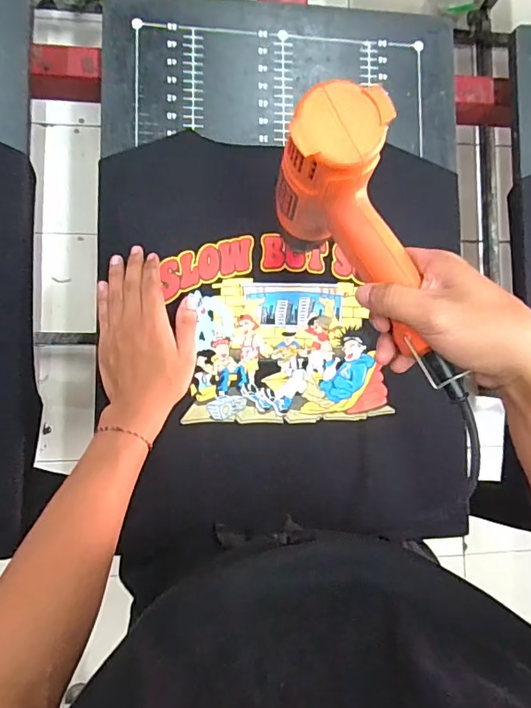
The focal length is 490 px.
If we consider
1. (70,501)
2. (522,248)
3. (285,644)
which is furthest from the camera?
(522,248)

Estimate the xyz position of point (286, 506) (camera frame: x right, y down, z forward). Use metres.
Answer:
(0.022, 0.160, 0.523)

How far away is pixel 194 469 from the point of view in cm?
52.3

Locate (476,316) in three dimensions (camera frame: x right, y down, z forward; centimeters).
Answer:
(12.2, -2.2, 28.2)

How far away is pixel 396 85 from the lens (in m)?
0.56

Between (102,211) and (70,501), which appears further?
(102,211)

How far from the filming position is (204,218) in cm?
54.3

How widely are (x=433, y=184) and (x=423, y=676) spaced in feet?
1.63

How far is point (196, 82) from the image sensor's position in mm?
532

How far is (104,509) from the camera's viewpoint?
0.40 metres

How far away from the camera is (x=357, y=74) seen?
556mm

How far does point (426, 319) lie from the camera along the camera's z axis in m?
0.30

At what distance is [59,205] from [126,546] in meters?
1.11

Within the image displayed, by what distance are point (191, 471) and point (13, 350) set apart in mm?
221

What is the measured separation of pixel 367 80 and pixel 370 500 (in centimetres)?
47.4

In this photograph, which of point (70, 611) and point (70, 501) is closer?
point (70, 611)

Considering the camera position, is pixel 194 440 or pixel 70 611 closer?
pixel 70 611

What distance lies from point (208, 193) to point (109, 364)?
0.22 meters

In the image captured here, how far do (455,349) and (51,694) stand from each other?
338 mm

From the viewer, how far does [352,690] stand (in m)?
0.26

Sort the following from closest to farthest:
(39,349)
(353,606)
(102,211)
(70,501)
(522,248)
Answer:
(353,606) → (70,501) → (102,211) → (522,248) → (39,349)

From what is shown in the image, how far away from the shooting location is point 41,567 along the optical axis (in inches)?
14.11

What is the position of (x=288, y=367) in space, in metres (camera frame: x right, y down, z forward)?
(0.025, 0.015, 0.532)
